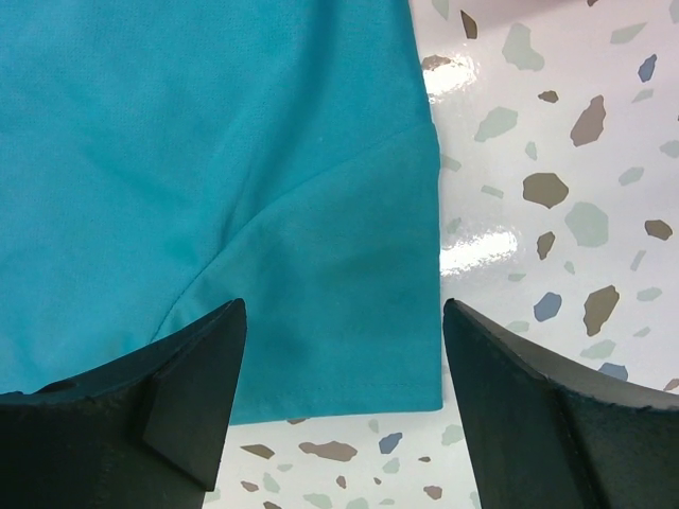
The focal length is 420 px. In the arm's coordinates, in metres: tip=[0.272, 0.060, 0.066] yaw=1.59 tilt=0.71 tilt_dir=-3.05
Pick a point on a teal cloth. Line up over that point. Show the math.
Teal cloth: pixel (204, 154)
Spot straight below the gripper: (352, 278)
Gap right in the picture ~ -0.068 m
Gap up in the picture ~ 0.059 m
Picture right, in the arm's axes = (cos(yaw), sin(yaw)) = (cos(1.59), sin(1.59)) = (-0.019, 1.000)
Picture up, in the arm's axes = (-sin(yaw), cos(yaw)) = (-1.000, -0.019)
Move = gap right * picture right + gap up * picture up = -0.068 * (-0.019, 1.000) + 0.059 * (-1.000, -0.019) = (-0.058, -0.069) m
New position = tip + move = (0.272, 0.060) + (-0.058, -0.069) = (0.214, -0.009) m
Length of the move = sqrt((-0.058)**2 + (-0.069)**2) = 0.090 m
Lined up to begin with (within 0.02 m)? 0.090 >= 0.02, so no
